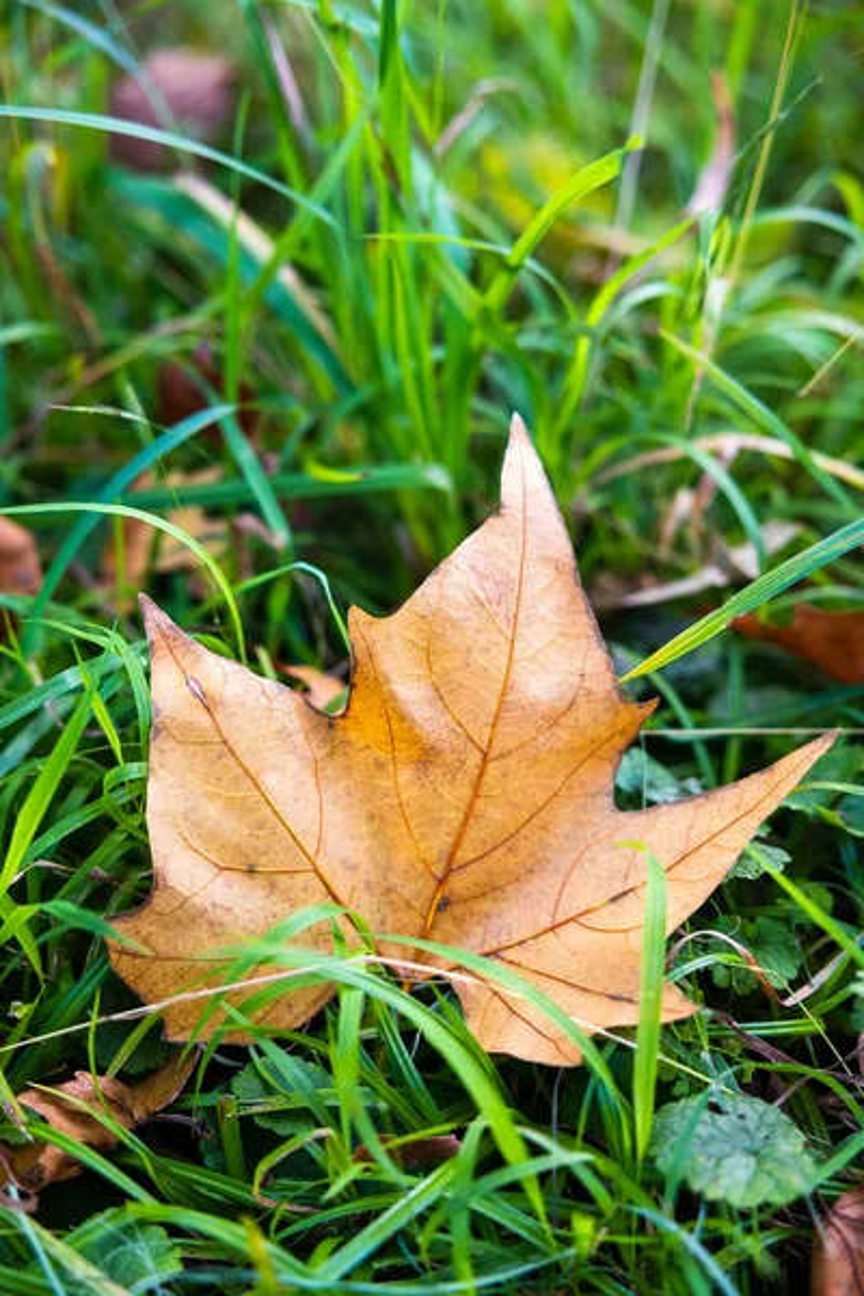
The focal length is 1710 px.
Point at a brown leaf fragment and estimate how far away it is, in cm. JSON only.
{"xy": [435, 795], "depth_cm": 34.9}
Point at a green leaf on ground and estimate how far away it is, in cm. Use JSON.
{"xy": [733, 1150], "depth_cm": 32.4}
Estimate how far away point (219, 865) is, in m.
0.343
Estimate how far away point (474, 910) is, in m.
0.350
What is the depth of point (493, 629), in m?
0.342
